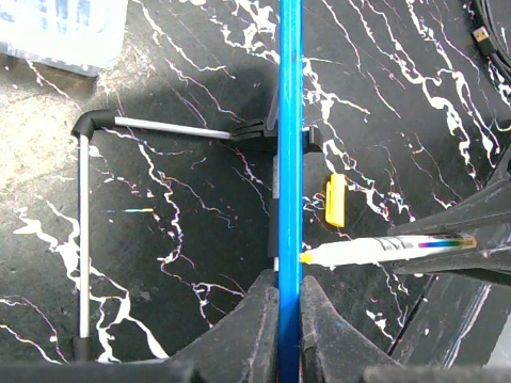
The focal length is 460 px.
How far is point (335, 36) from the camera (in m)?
0.387
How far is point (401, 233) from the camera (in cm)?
21.7
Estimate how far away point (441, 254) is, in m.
0.208
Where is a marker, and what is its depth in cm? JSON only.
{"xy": [368, 250], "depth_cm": 18.3}
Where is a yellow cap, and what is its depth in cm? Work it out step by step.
Location: (336, 180)
Endpoints: (334, 225), (335, 174)
Apparent size = √((335 − 334)² + (225 − 174)²) = 51 px
Actual size ≈ 4.2 cm
Depth = focal length × actual size ÷ apparent size = 460 × 4.2 ÷ 51 = 37.9 cm
